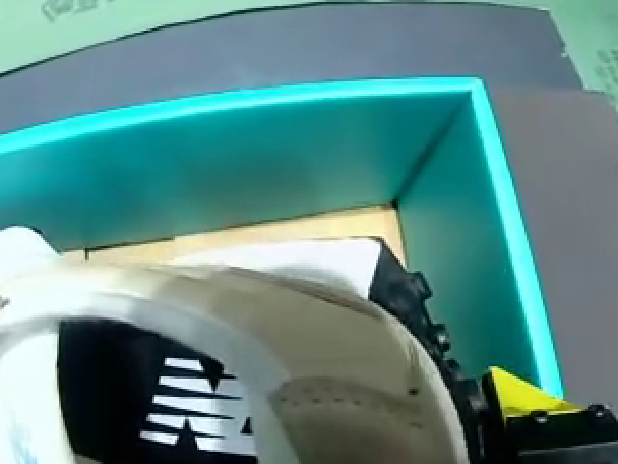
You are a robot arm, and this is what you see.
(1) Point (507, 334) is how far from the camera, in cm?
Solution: 14.1 cm
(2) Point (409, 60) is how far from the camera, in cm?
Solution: 122.3 cm
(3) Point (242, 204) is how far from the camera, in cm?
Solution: 23.1 cm
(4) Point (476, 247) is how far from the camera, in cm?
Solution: 15.7 cm
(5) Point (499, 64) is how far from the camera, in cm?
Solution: 122.7 cm
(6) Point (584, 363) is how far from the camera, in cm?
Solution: 25.8 cm
